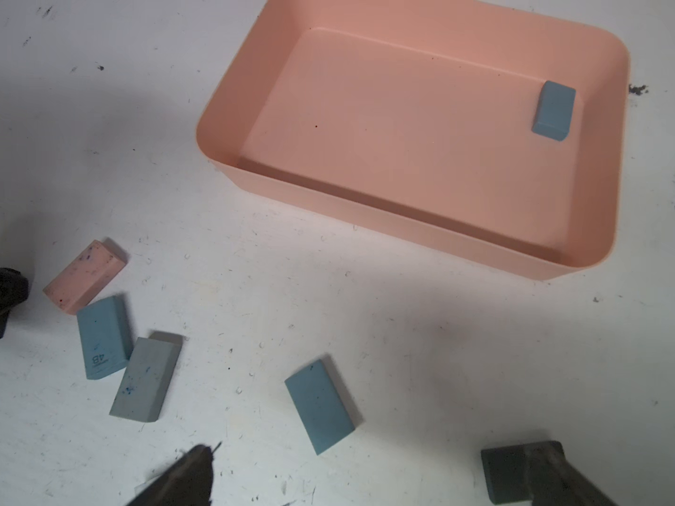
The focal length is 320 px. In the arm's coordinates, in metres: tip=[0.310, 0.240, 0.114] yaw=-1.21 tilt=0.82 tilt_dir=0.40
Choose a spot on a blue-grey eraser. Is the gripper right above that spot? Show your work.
Blue-grey eraser: at (104, 331)
Going straight down, the gripper lands at: (379, 436)
Error right in the image ≈ -0.175 m
Error up in the image ≈ 0.055 m
Image right, in the arm's axes = (cos(yaw), sin(yaw)) = (cos(-1.21), sin(-1.21)) = (0.353, -0.936)
Image up, in the arm's axes = (-sin(yaw), cos(yaw)) = (0.936, 0.353)
Move = error right × image right + error up × image up = -0.175 × (0.353, -0.936) + 0.055 × (0.936, 0.353) = (-0.010, 0.183) m
New position = tip + move = (0.310, 0.240) + (-0.010, 0.183) = (0.300, 0.423) m
Distance to move = √((-0.010)² + 0.183²) = 0.183 m
Lined up (within 0.02 m)? 0.183 ≥ 0.02, so no
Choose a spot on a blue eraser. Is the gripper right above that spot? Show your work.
Blue eraser: at (558, 95)
Going straight down, the gripper lands at: (379, 436)
Error right in the image ≈ 0.143 m
Error up in the image ≈ 0.234 m
Image right, in the arm's axes = (cos(yaw), sin(yaw)) = (cos(-1.21), sin(-1.21)) = (0.353, -0.936)
Image up, in the arm's axes = (-sin(yaw), cos(yaw)) = (0.936, 0.353)
Move = error right × image right + error up × image up = 0.143 × (0.353, -0.936) + 0.234 × (0.936, 0.353) = (0.270, -0.051) m
New position = tip + move = (0.310, 0.240) + (0.270, -0.051) = (0.580, 0.189) m
Distance to move = √(0.270² + (-0.051)²) = 0.275 m
Lined up (within 0.02 m)? 0.275 ≥ 0.02, so no
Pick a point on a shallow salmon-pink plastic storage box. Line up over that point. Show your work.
Shallow salmon-pink plastic storage box: at (369, 116)
Going straight down, the gripper lands at: (379, 436)
Error right in the image ≈ -0.008 m
Error up in the image ≈ 0.222 m
Image right, in the arm's axes = (cos(yaw), sin(yaw)) = (cos(-1.21), sin(-1.21)) = (0.353, -0.936)
Image up, in the arm's axes = (-sin(yaw), cos(yaw)) = (0.936, 0.353)
Move = error right × image right + error up × image up = -0.008 × (0.353, -0.936) + 0.222 × (0.936, 0.353) = (0.205, 0.086) m
New position = tip + move = (0.310, 0.240) + (0.205, 0.086) = (0.515, 0.326) m
Distance to move = √(0.205² + 0.086²) = 0.222 m
Lined up already (within 0.02 m)? 0.222 ≥ 0.02, so no
